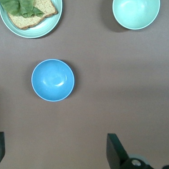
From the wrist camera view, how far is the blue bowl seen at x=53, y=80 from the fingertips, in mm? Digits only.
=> 428
